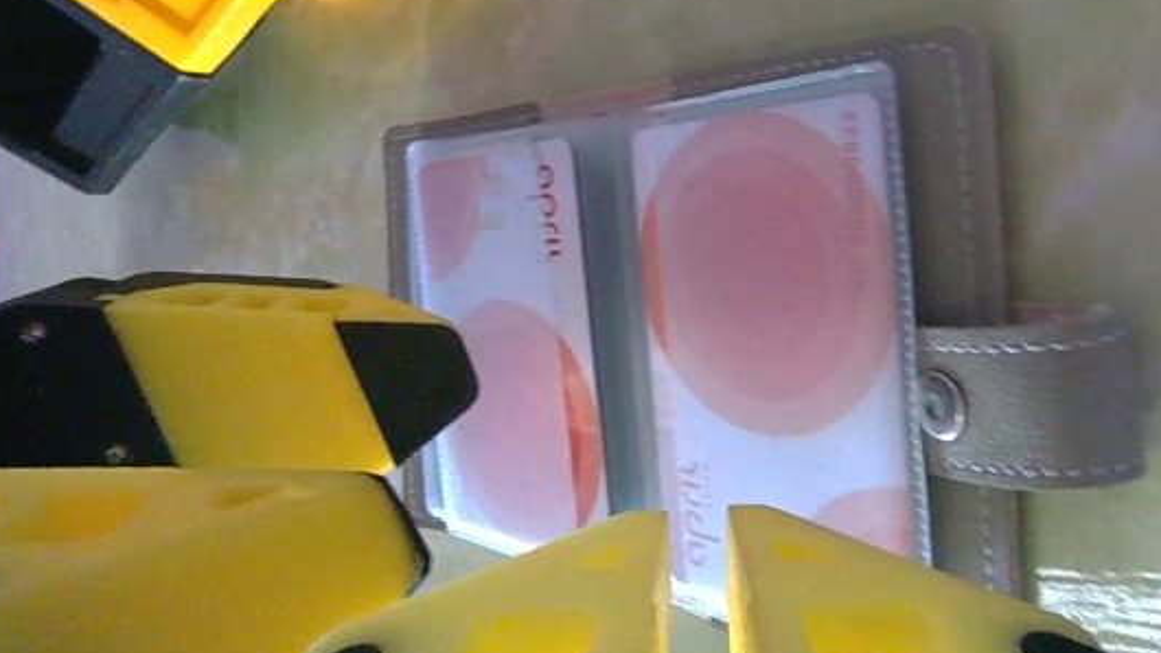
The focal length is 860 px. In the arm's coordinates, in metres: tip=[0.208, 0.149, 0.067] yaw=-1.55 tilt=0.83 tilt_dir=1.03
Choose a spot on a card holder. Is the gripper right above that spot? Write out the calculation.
Card holder: pixel (1019, 393)
Going straight down, the gripper lands at: (899, 453)
Gap right in the picture ≈ 0.019 m
Gap up in the picture ≈ 0.012 m
Picture right, in the arm's axes = (cos(yaw), sin(yaw)) = (cos(-1.55), sin(-1.55)) = (0.021, -1.000)
Picture up, in the arm's axes = (-sin(yaw), cos(yaw)) = (1.000, 0.021)
Move = gap right × picture right + gap up × picture up = 0.019 × (0.021, -1.000) + 0.012 × (1.000, 0.021) = (0.012, -0.019) m
Target = tip + move = (0.208, 0.149) + (0.012, -0.019) = (0.220, 0.130) m
Distance to move = √(0.012² + (-0.019)²) = 0.022 m
Lined up (within 0.02 m)? 0.022 ≥ 0.02, so no
